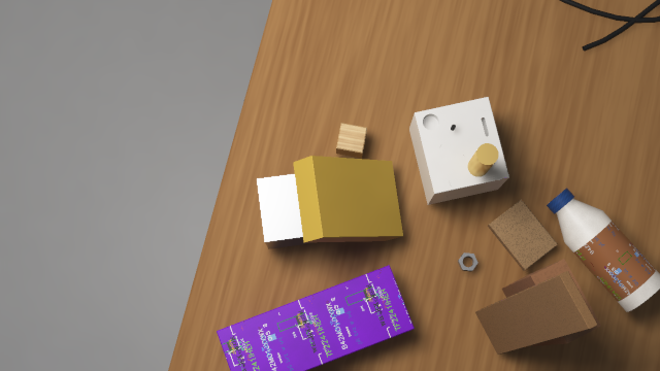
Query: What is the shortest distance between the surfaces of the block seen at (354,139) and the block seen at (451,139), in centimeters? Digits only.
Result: 5
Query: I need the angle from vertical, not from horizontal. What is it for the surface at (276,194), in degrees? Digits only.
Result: 90
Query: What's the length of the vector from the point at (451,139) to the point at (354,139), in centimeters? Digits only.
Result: 11
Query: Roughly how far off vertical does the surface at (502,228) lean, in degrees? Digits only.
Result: 90
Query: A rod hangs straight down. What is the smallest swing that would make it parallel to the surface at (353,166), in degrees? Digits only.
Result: 47
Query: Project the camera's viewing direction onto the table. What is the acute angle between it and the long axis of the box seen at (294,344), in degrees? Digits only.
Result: 70
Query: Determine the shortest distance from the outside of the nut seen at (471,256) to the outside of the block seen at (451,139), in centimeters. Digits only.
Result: 6
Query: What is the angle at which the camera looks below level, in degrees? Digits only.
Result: 80
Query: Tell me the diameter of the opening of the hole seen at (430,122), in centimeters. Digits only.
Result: 2
